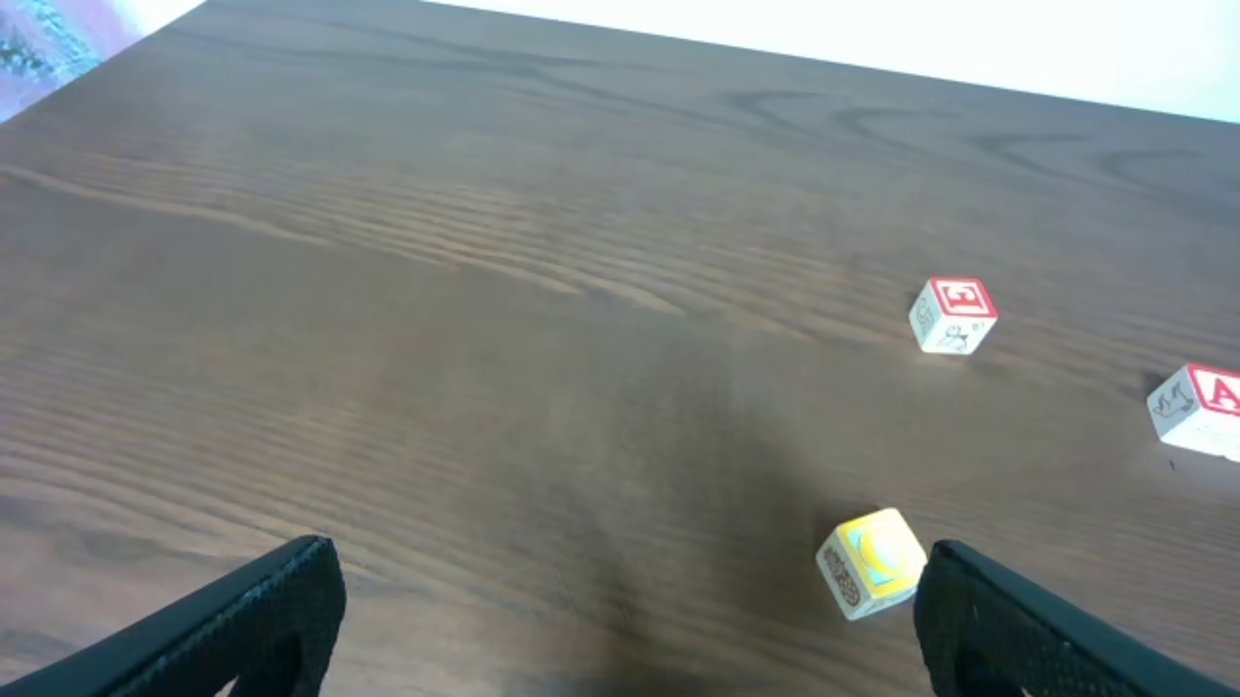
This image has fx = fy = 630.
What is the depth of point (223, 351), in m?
0.331
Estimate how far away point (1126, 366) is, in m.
0.354
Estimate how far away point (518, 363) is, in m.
0.335
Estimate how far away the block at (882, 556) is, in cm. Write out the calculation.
Physical size ≈ 4.0 cm
Edge pixels: (827, 584), (916, 540)
Apparent size = √((916 - 827)² + (584 - 540)²) = 99 px
Depth = focal length · physical size / apparent size = 630 · 4.0 / 99 = 25.5 cm
